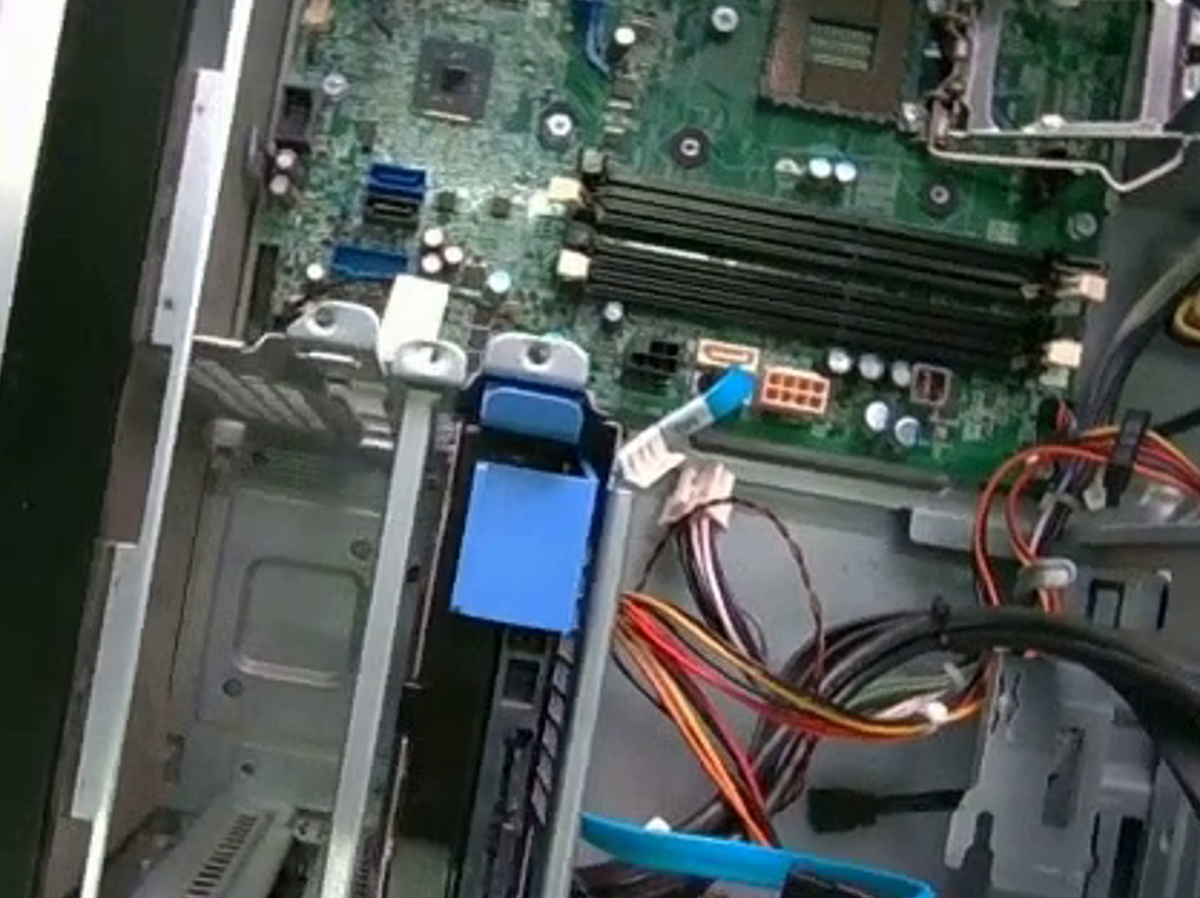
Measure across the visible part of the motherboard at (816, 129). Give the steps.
True size ≈ 24.5 cm
Edges: (294, 50), (1128, 177)
Apparent size = √((1128 - 294)² + (177 - 50)²) = 844 px
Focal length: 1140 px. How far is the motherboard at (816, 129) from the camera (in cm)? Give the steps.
Depth = focal length × true size / apparent size = 1140 × 24.5 / 844 = 33.1 cm
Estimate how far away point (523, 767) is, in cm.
19.8
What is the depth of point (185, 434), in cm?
29.9
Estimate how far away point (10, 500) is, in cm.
17.4
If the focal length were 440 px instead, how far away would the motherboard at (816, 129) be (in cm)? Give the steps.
Depth = focal length × true size / apparent size = 440 × 24.5 / 844 = 12.8 cm
